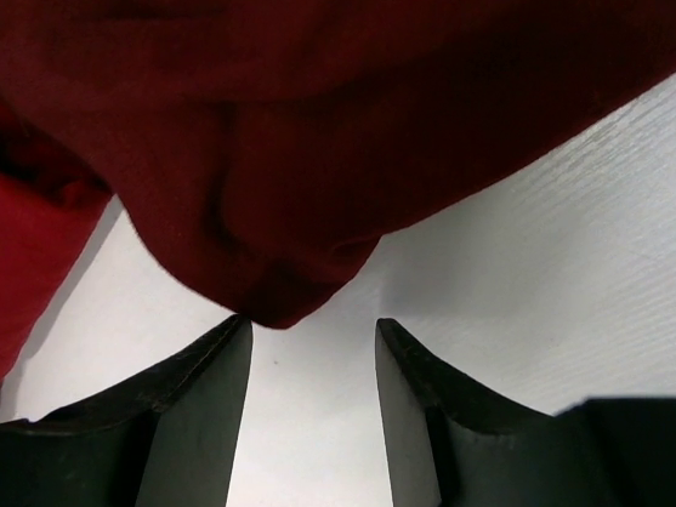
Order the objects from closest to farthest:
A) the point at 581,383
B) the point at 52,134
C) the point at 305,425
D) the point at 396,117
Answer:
the point at 396,117, the point at 52,134, the point at 581,383, the point at 305,425

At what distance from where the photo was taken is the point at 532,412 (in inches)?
2.95

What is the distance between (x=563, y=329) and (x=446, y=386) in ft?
0.243

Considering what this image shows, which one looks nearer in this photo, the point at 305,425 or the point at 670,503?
the point at 670,503

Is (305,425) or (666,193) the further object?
(305,425)

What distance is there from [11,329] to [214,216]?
104 mm

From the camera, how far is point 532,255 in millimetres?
135

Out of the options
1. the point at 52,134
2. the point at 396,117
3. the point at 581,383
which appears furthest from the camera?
the point at 581,383

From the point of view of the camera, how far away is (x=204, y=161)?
125 mm

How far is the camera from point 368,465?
201 mm

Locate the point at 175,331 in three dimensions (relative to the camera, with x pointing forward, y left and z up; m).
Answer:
(0.188, 0.065, -0.032)

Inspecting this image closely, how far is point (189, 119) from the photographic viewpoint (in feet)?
0.396

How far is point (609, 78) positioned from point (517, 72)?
0.017 meters

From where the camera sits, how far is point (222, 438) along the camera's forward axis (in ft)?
0.371

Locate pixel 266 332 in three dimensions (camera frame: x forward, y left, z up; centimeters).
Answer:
(17.6, 2.7, -3.0)

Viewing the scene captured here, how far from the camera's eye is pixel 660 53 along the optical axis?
90 mm

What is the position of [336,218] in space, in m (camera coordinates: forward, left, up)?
(0.118, 0.000, 0.008)

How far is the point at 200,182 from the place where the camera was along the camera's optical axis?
4.97 inches

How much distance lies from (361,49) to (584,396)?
0.131 meters

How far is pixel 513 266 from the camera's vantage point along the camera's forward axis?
0.138 m

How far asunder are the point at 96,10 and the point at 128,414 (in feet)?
0.354

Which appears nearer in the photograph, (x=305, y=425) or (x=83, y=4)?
(x=83, y=4)

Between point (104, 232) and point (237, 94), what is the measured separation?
90 millimetres
